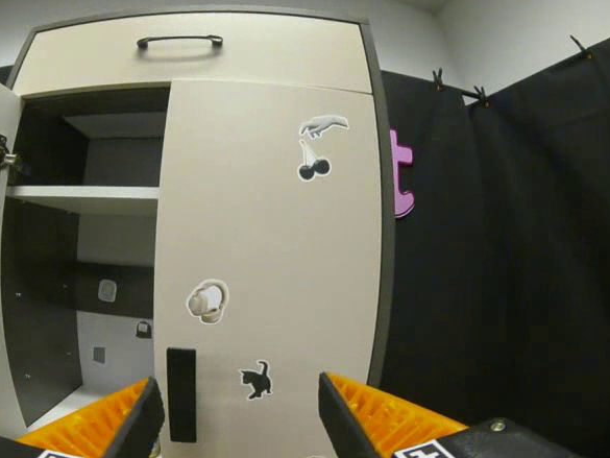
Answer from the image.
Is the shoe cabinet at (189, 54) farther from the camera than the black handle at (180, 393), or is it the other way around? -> The shoe cabinet
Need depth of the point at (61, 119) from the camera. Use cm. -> Roughly 43.8cm
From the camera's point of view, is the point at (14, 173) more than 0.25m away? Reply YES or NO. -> YES
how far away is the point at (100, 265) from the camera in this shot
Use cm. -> Roughly 57.8cm
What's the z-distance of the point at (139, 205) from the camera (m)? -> Roughly 0.430m
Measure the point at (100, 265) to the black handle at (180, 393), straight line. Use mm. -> Roughly 428mm
